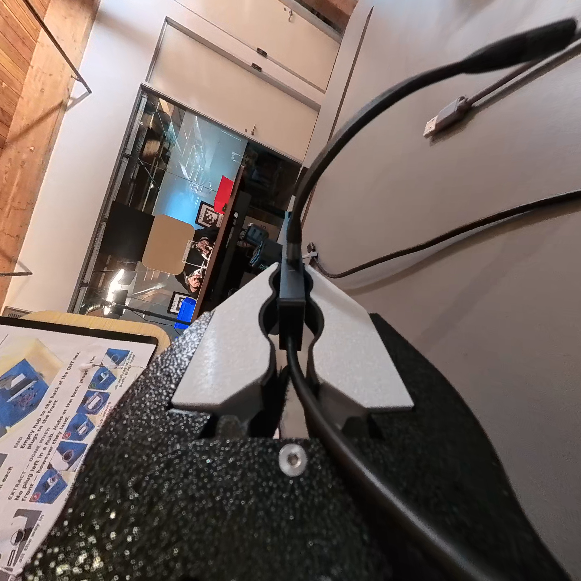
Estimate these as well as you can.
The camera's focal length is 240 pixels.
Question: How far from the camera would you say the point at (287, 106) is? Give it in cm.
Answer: Somewhere near 390.1 cm.

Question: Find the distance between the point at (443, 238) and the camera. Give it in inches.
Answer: That's 5.8 in.

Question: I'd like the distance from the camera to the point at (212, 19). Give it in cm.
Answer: 342.8 cm or so.

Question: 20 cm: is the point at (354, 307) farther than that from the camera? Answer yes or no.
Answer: no

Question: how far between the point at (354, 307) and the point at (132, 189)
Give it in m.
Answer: Around 4.253 m, point to point.

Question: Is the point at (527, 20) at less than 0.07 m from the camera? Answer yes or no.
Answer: no

